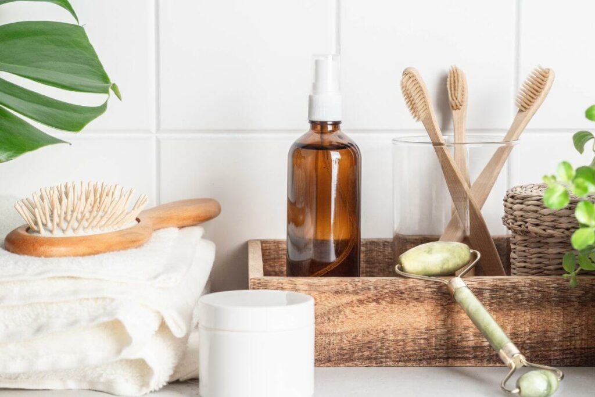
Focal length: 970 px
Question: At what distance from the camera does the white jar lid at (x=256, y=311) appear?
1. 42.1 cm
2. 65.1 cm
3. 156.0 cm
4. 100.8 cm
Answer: 2.

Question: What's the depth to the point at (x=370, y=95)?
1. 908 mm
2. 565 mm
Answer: 1.

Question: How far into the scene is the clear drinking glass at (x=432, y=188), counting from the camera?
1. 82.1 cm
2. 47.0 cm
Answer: 1.

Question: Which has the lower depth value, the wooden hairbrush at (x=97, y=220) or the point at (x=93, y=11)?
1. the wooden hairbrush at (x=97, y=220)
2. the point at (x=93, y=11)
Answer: 1.

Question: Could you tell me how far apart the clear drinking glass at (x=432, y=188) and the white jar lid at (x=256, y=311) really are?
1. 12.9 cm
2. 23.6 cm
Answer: 2.

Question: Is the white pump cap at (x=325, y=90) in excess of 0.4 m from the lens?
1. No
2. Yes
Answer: 2.

